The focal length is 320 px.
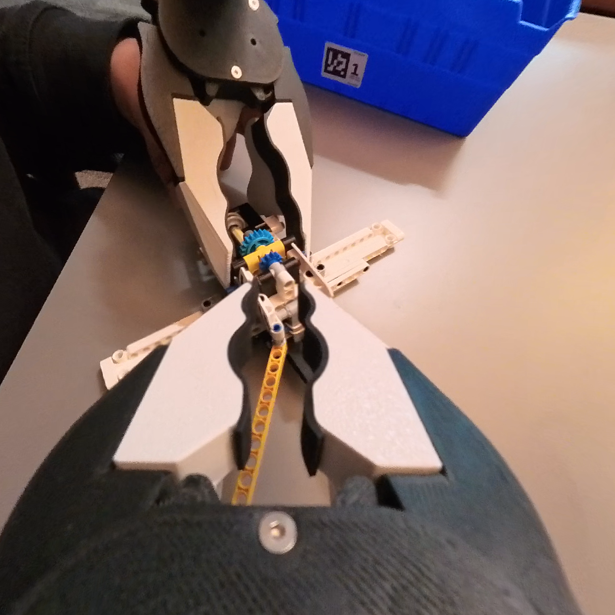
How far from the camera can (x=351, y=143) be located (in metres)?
0.30

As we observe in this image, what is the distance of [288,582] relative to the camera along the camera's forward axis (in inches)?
1.73

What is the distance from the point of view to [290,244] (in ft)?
0.63

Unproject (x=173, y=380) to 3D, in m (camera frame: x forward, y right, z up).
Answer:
(0.079, -0.035, -0.019)

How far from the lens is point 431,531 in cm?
5.2

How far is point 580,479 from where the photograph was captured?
0.710 ft

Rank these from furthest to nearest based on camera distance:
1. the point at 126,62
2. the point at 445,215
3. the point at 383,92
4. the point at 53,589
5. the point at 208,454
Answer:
1. the point at 383,92
2. the point at 445,215
3. the point at 126,62
4. the point at 208,454
5. the point at 53,589

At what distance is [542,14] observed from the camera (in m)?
0.28

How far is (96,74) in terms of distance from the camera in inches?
8.24

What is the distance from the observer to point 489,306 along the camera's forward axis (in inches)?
10.11

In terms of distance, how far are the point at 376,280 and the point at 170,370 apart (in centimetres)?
19.6

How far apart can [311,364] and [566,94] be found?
44.5 centimetres

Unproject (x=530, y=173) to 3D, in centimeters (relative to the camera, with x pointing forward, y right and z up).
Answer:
(31.7, 20.3, 12.3)

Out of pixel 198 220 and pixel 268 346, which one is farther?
pixel 268 346

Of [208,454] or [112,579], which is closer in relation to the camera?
[112,579]

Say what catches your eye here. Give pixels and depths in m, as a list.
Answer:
- white sticker (343, 65): 0.299 m
- blue bin (434, 55): 0.269 m

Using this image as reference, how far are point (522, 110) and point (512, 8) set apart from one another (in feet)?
0.48

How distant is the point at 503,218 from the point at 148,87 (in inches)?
11.20
